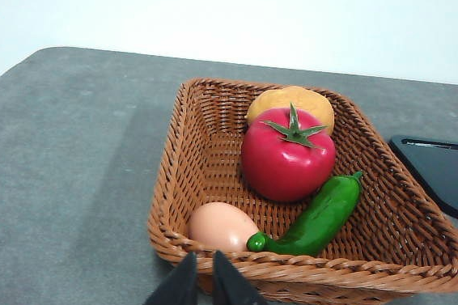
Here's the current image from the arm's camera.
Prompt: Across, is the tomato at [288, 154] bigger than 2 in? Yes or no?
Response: yes

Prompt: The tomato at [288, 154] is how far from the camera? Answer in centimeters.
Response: 29.3 cm

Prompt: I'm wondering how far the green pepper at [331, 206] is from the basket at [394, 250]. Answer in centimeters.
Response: 5.3 cm

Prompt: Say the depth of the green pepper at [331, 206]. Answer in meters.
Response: 0.289 m

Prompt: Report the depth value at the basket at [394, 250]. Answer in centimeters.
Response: 26.6 cm

